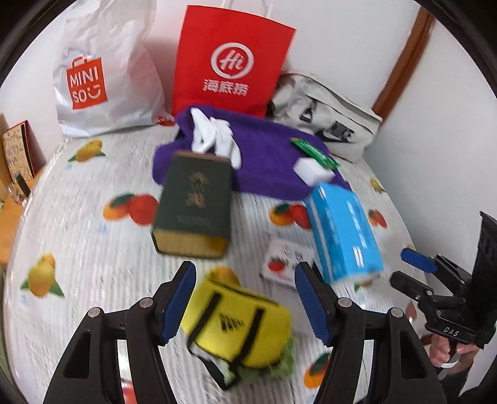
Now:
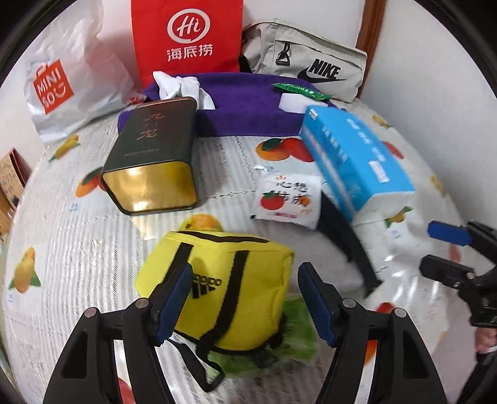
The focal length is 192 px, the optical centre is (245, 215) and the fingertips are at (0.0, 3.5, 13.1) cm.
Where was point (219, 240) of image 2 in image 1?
[241, 294]
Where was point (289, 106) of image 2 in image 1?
[303, 173]
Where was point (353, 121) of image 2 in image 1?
[351, 205]
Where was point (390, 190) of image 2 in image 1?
[363, 272]
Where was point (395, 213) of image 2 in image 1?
[364, 281]
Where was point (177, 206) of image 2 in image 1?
[204, 255]
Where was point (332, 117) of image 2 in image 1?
[336, 199]
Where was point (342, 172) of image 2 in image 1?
[331, 250]
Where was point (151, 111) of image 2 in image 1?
[193, 165]
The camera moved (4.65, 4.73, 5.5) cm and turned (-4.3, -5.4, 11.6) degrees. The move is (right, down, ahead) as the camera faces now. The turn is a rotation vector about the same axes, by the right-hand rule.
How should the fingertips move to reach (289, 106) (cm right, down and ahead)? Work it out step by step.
In image 1: (303, 173)
Lens distortion: too large to triangulate
Estimated depth ≈ 26.4 cm
Right of the camera ≈ 7.1 cm
Down from the camera ≈ -17.6 cm
Offset = (right, down, depth) - fingertips = (7.1, -17.6, 26.4) - (0.0, 3.5, 13.1) = (7.1, -21.1, 13.3) cm
If I closed now, would that point be between the fingertips? no
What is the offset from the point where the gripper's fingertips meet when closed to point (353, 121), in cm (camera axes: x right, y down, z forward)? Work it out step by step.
In image 1: (351, 205)
Lens distortion: too large to triangulate
Estimated depth ≈ 19.5 cm
Right of the camera ≈ 13.9 cm
Down from the camera ≈ -12.1 cm
Offset = (right, down, depth) - fingertips = (13.9, -12.1, 19.5) - (0.0, 3.5, 13.1) = (13.9, -15.6, 6.4) cm
If I closed now, would that point be between the fingertips? no
